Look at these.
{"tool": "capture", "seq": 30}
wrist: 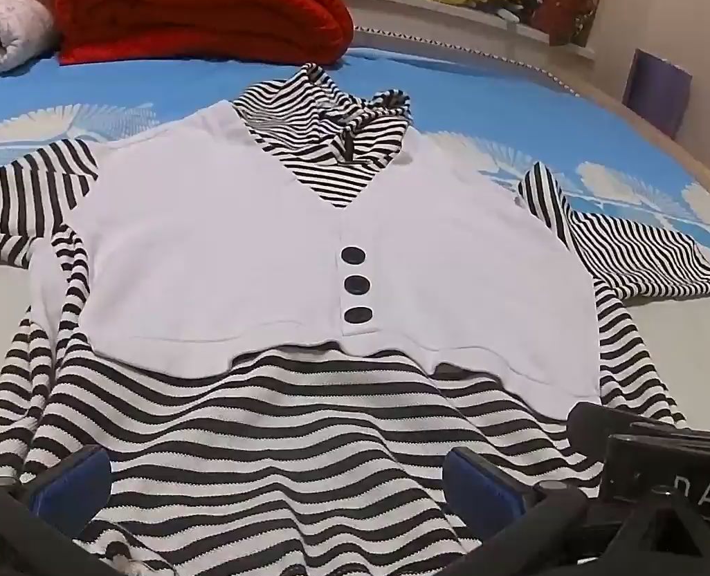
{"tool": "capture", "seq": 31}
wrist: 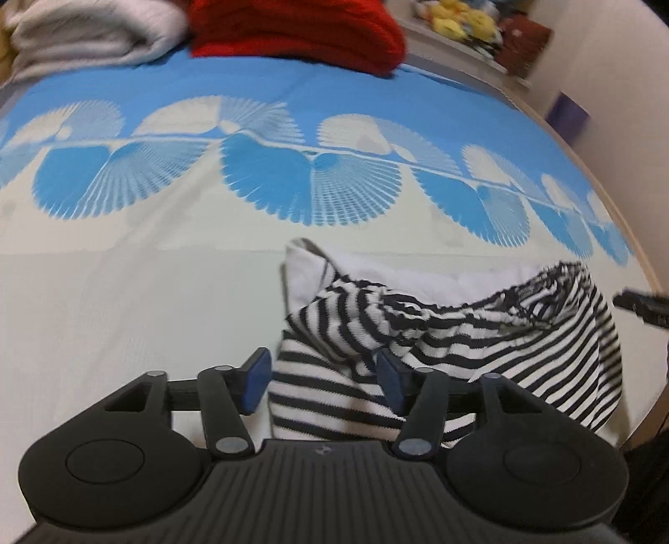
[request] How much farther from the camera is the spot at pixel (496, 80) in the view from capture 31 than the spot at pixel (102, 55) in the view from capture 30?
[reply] 31.8 cm.
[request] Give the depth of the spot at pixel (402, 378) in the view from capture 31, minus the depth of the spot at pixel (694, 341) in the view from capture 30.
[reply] -35.1 cm.
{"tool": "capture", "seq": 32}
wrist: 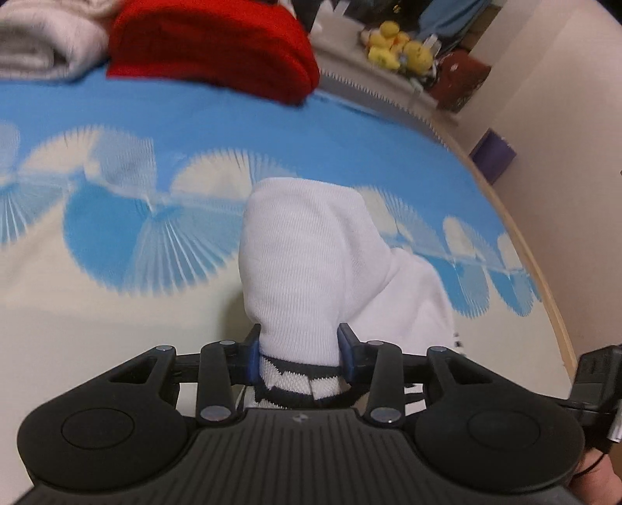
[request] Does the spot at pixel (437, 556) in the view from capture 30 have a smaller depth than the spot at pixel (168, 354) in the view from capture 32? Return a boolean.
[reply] False
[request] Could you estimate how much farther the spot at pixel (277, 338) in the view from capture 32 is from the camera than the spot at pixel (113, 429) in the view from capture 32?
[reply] Approx. 8.2 cm.
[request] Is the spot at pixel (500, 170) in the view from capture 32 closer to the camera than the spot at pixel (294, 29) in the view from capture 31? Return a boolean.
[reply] False
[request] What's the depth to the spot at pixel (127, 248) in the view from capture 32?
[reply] Approx. 28.9 cm.
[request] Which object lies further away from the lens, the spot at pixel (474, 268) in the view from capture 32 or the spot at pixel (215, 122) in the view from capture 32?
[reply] The spot at pixel (474, 268) in the view from capture 32.
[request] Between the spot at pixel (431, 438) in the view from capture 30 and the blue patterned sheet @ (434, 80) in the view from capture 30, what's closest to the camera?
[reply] The spot at pixel (431, 438) in the view from capture 30.
